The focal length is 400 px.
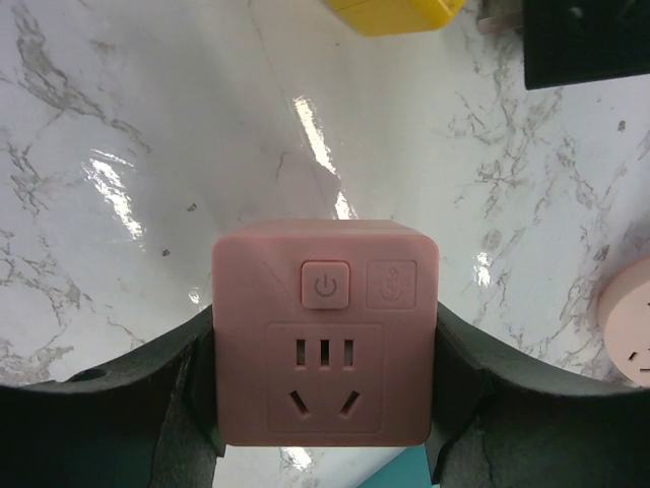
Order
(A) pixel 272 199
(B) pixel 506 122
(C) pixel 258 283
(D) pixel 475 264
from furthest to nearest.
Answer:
(D) pixel 475 264 → (B) pixel 506 122 → (A) pixel 272 199 → (C) pixel 258 283

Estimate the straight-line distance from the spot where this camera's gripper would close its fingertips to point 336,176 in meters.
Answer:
0.057

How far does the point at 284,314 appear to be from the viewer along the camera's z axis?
0.316 ft

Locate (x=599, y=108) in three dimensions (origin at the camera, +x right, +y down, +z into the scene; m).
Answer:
(0.144, -0.073, 0.210)

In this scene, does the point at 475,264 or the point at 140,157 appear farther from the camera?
the point at 475,264

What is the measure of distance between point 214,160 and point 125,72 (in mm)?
42

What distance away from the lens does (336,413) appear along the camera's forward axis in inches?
3.86

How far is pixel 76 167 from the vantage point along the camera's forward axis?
0.143 metres

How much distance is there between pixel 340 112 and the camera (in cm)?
16.7

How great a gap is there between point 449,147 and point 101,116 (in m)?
0.147

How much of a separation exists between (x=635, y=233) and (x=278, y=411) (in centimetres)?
27.8

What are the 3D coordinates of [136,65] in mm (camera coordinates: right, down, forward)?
(-67, -62, 137)

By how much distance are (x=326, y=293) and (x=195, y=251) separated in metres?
0.096

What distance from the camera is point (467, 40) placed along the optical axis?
0.171 m

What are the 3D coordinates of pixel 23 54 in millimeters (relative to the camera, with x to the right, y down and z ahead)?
(-98, -61, 126)

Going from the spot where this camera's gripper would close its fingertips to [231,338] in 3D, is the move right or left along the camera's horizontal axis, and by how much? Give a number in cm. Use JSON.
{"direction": "left", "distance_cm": 2.3}

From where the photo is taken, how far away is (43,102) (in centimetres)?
13.2

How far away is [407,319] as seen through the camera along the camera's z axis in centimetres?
9.8

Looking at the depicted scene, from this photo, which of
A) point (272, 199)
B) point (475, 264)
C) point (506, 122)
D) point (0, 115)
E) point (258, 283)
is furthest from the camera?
point (475, 264)

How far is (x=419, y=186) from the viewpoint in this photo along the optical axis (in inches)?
7.64

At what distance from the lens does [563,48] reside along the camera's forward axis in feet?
0.439

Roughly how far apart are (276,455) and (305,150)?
117 mm

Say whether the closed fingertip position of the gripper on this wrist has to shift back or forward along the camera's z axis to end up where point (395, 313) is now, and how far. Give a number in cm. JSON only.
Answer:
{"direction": "back", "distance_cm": 5.2}

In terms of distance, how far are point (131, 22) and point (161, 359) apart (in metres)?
0.116

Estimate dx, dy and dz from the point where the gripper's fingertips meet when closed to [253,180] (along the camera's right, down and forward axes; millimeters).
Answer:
(-31, -46, 17)

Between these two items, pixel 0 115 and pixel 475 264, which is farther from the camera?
pixel 475 264

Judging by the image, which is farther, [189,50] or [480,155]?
[480,155]
